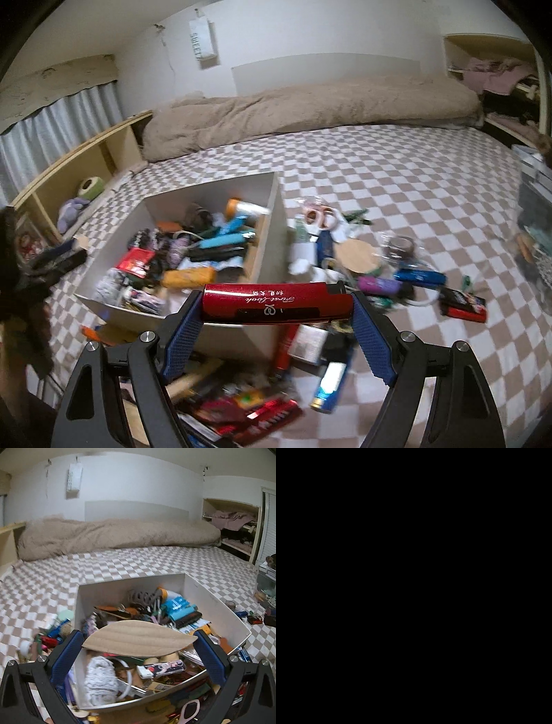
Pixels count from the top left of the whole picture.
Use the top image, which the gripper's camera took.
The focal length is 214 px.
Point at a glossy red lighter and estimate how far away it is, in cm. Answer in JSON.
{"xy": [276, 303], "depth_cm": 10.2}
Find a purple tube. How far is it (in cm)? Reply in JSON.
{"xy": [378, 285], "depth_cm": 24.1}
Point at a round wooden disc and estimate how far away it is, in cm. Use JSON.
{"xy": [357, 257], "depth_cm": 28.8}
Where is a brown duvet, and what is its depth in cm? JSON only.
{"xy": [311, 107], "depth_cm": 82.6}
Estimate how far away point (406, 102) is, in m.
0.691
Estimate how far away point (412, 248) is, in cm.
26.3
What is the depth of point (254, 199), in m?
0.374
